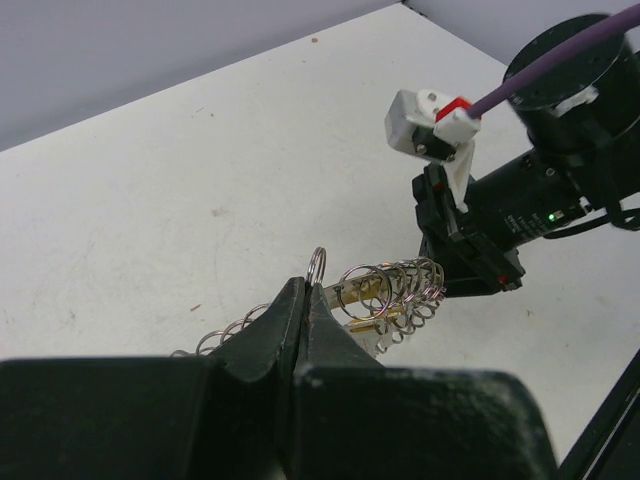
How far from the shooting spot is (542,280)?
1.561 ft

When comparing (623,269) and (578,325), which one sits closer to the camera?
(578,325)

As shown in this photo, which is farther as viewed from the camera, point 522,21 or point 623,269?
point 522,21

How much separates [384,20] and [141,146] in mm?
559

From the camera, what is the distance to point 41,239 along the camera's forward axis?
0.449 meters

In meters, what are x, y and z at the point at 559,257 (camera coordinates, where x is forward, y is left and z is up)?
(0.498, -0.308, -0.017)

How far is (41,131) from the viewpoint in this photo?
55.1 centimetres

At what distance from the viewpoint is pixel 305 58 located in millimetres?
694

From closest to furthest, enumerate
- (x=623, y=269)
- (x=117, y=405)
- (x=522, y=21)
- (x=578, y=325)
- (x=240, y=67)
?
(x=117, y=405), (x=578, y=325), (x=623, y=269), (x=240, y=67), (x=522, y=21)

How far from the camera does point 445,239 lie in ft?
0.907

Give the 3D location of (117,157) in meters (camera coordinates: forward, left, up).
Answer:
(0.528, 0.271, 0.118)

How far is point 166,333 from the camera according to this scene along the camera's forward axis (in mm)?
402

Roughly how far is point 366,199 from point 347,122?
0.506 feet

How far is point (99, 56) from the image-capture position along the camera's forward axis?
53.3 cm

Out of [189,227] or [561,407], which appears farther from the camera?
[189,227]

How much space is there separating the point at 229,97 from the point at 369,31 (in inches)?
13.34

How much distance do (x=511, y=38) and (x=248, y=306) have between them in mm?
733

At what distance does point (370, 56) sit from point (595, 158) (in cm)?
57.9

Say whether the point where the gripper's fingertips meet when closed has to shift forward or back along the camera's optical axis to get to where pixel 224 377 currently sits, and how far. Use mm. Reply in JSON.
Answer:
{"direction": "back", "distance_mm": 109}

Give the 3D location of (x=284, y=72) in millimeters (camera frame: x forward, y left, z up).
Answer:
(666, 57, 292)

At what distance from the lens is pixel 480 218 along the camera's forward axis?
0.265 meters

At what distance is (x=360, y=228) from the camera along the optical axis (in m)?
0.496

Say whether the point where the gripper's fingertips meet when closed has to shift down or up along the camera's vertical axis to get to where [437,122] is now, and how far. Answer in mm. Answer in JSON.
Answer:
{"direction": "up", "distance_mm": 87}

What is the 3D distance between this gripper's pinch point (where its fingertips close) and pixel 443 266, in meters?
0.181

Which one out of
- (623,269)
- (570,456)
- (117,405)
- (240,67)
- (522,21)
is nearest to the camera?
(117,405)

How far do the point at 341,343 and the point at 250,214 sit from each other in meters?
0.421

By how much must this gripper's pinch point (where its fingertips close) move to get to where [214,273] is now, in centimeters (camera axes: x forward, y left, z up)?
(29.5, 11.2, -1.6)
